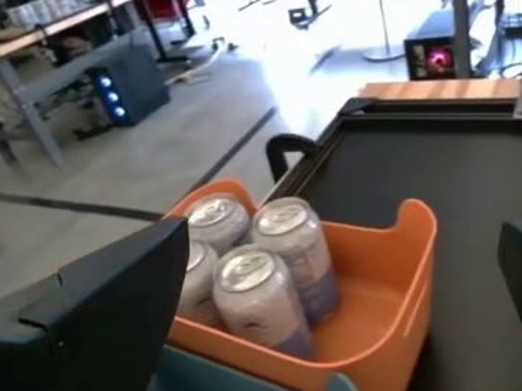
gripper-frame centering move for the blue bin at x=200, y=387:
Left: 11 cm, then down: 28 cm
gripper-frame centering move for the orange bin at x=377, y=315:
Right: 6 cm, then down: 25 cm
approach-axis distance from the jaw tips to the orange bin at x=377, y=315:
30 cm
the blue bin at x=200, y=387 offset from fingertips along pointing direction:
23 cm
